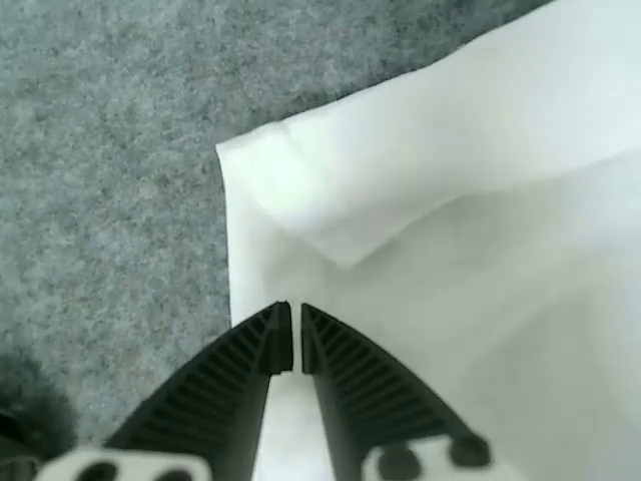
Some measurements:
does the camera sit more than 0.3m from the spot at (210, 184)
no
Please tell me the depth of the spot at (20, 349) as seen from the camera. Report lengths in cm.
about 14.5cm
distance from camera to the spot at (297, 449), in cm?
about 13.1cm
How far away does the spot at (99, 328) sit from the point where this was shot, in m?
about 0.141m
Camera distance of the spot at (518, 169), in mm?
about 126mm
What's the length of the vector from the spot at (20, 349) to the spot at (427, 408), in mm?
about 130mm
